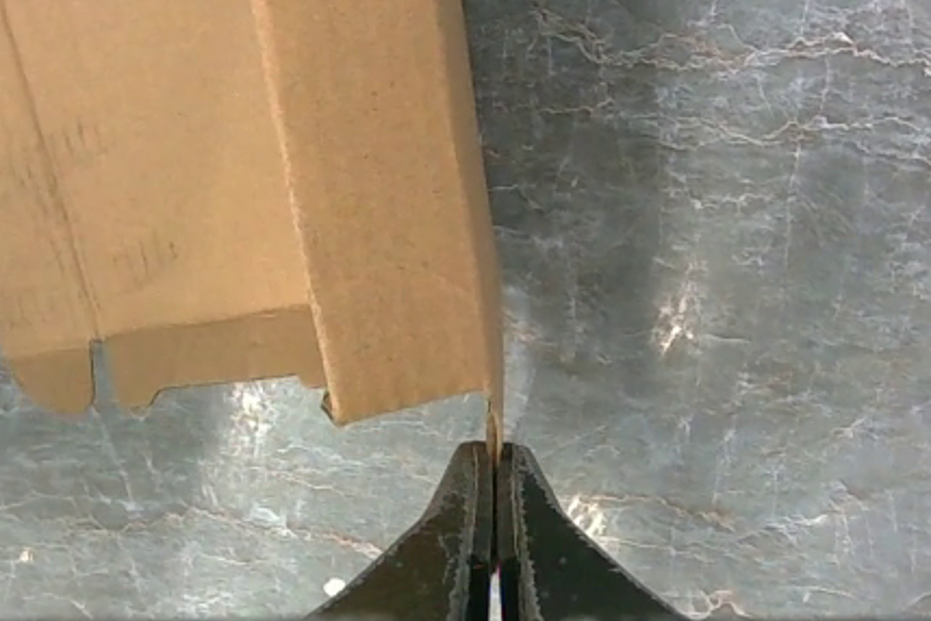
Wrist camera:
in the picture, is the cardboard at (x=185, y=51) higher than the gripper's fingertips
yes
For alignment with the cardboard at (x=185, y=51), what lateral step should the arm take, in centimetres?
7.2 cm to the left
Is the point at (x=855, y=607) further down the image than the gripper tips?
yes
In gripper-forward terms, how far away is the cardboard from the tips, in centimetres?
10.3 cm
